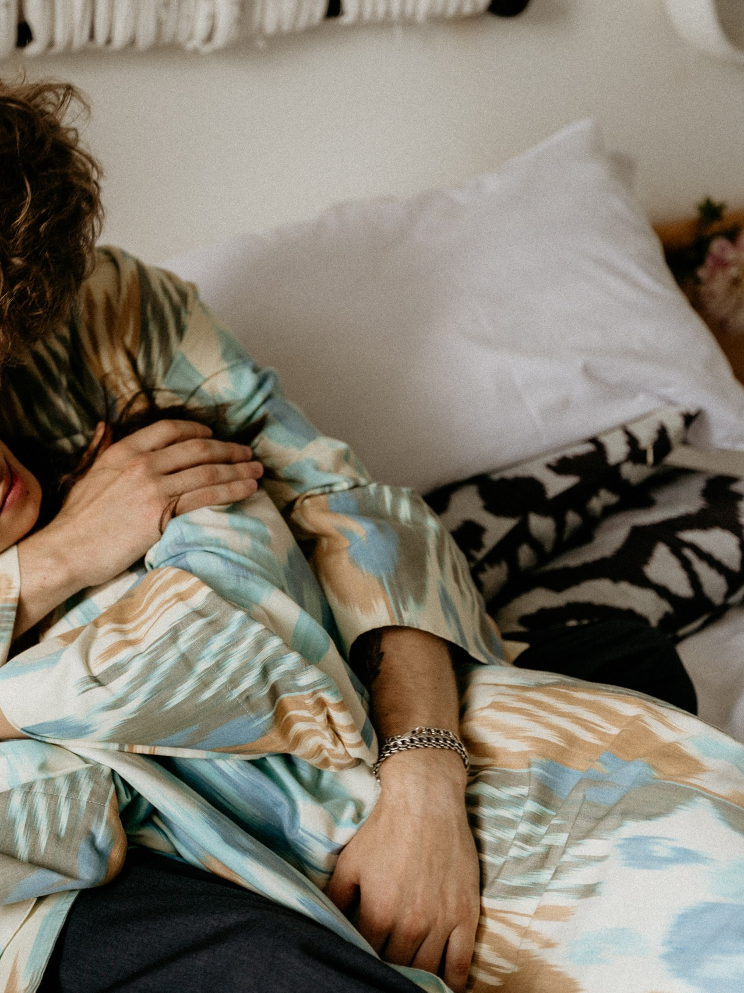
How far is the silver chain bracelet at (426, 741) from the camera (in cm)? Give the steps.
Opposite edges: (373, 765), (469, 765)
Physical size ≈ 7.0 cm
Size in pixels = 469 - 373 = 96 px
Focal length ≈ 1900 px
Distance = focal length * physical size / size in pixels = 1900 * 7.0 / 96 = 138.5 cm
